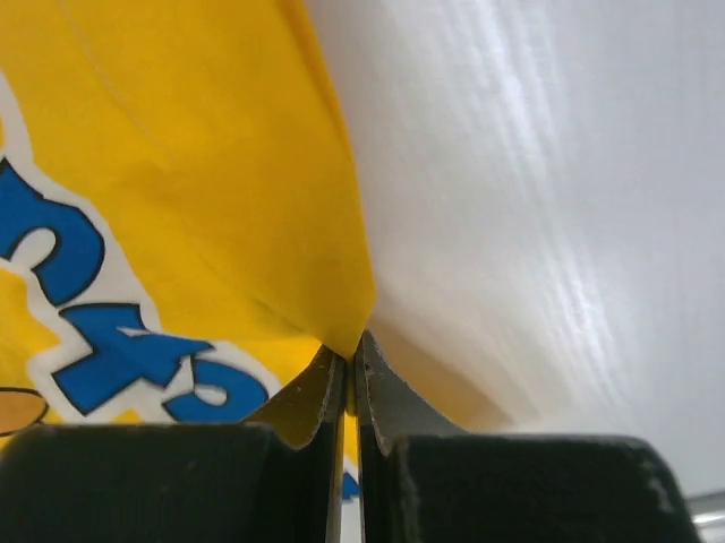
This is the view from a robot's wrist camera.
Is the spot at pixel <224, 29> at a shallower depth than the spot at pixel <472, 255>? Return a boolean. true
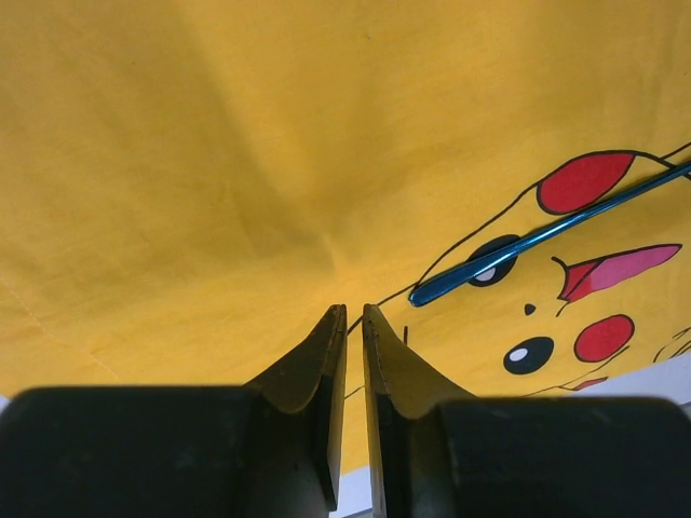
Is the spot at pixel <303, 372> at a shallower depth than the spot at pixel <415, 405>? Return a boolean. false
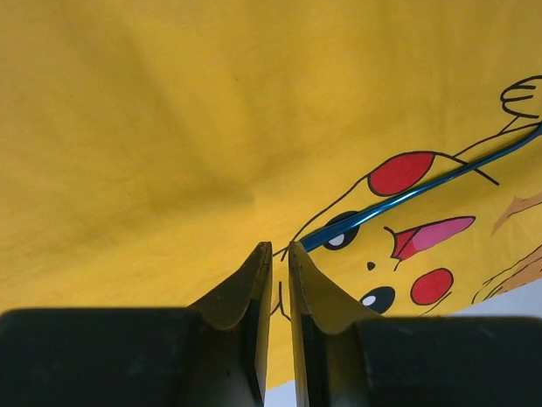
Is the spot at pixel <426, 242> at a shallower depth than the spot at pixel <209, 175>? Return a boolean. false
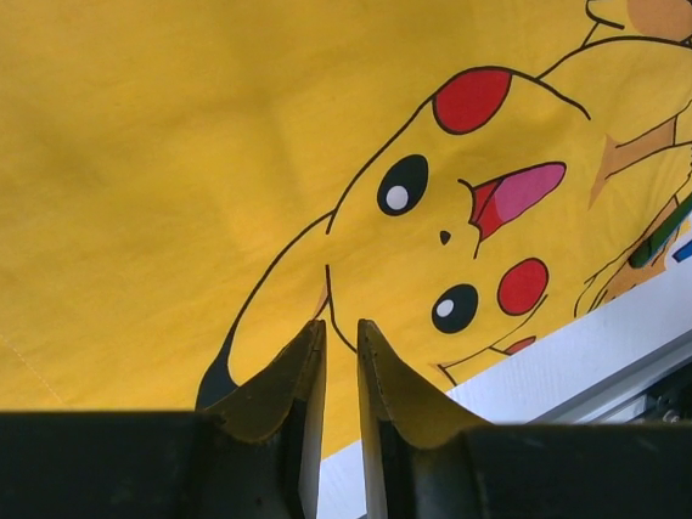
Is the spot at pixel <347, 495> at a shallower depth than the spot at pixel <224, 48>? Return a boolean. false
